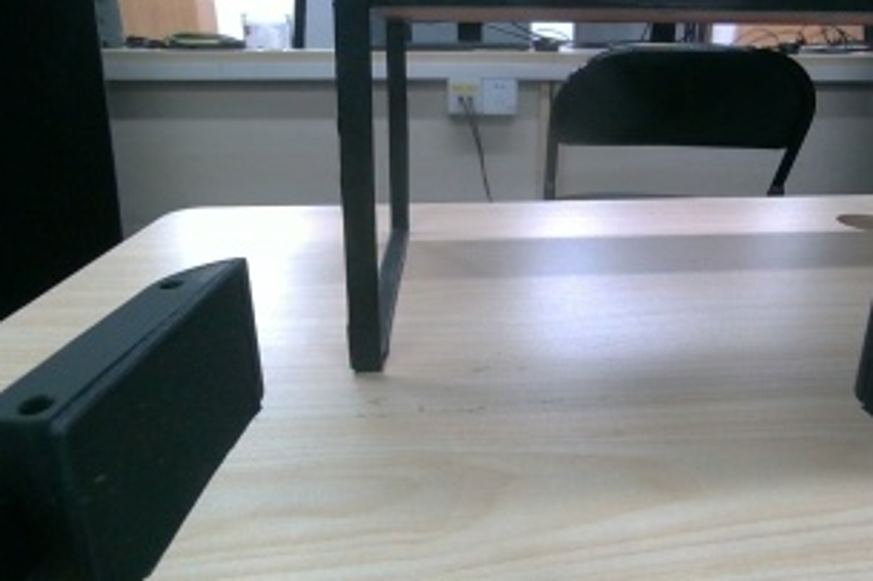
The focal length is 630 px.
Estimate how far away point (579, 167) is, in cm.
152.5
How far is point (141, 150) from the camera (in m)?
1.437
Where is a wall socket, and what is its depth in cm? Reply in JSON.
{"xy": [485, 95], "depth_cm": 150.5}
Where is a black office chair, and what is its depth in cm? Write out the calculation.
Location: (679, 110)
Endpoints: (552, 122), (812, 116)
Apparent span = sqrt((812 - 552)^2 + (122 - 116)^2) = 260 px
Actual span: about 43.3 cm
Distance from the camera = focal length * actual span / apparent span = 630 * 43.3 / 260 = 104.9 cm
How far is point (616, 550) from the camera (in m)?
0.153
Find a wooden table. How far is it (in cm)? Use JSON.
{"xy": [576, 439], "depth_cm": 20.0}
